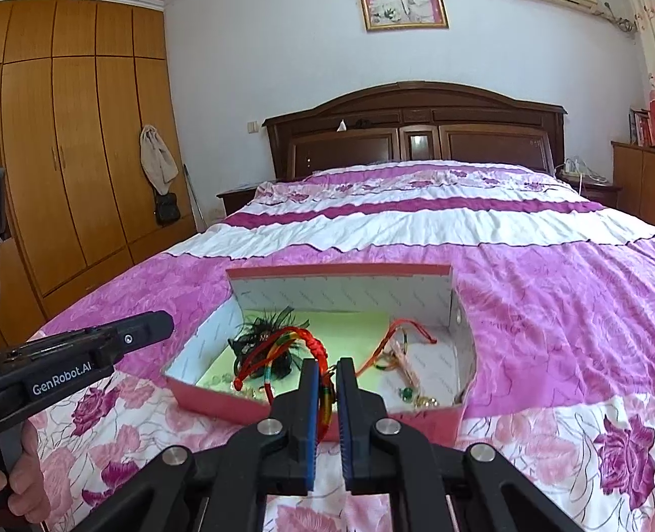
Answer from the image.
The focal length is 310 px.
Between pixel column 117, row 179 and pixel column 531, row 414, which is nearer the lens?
Should be pixel column 531, row 414.
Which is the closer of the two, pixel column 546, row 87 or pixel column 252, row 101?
I'd say pixel column 546, row 87.
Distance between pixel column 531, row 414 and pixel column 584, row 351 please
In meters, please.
roughly 0.13 metres
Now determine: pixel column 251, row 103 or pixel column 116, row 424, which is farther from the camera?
Pixel column 251, row 103, it's more distant.
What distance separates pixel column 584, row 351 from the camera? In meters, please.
Looks like 0.25 metres.
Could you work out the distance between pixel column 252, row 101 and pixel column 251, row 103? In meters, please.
Close to 0.02 metres.
